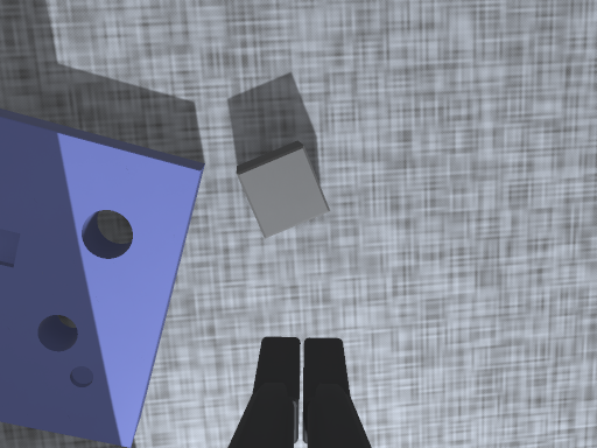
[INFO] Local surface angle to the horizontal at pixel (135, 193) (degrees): 0
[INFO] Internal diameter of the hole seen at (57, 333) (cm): 2
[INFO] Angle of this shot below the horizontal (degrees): 77
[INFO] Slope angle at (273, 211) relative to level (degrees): 0
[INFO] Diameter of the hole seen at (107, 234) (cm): 3
